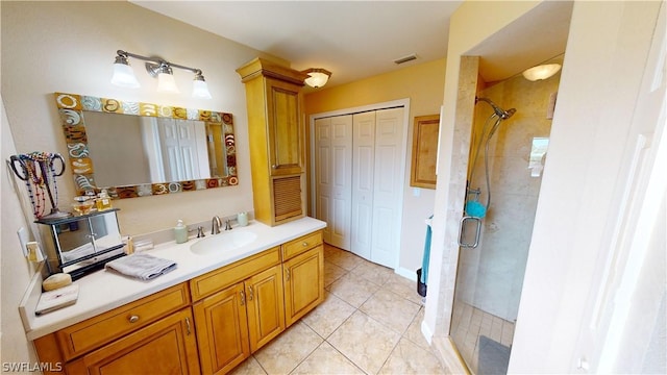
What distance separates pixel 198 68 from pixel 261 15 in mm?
612

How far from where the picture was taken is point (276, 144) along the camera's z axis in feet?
5.78

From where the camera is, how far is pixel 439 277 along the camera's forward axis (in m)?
1.56

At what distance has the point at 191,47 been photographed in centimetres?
154

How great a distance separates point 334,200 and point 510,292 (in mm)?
2177

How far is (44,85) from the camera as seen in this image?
3.59 feet

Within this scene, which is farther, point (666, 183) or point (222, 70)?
point (222, 70)

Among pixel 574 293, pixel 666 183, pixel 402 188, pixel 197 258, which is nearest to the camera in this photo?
pixel 666 183

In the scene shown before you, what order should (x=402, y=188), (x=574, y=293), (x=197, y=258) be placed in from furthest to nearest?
(x=402, y=188) → (x=197, y=258) → (x=574, y=293)

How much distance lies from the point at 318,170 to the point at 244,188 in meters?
1.54

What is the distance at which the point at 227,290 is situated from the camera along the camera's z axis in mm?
1318

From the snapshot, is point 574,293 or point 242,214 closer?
point 574,293

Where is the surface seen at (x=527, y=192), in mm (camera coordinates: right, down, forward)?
(1569, 38, 1705)

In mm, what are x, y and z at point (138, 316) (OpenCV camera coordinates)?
(-947, 624, 1023)

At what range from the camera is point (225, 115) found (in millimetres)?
1702

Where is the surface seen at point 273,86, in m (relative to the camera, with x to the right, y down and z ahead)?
(-0.48, -0.80, 1.67)

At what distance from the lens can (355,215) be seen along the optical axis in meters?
2.98

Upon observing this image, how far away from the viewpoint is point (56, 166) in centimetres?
115

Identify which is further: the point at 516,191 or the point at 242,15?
the point at 516,191

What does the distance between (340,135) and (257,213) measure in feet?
5.11

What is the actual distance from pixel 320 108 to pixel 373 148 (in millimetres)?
1084

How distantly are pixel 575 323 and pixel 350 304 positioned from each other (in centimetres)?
175

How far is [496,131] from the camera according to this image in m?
1.79
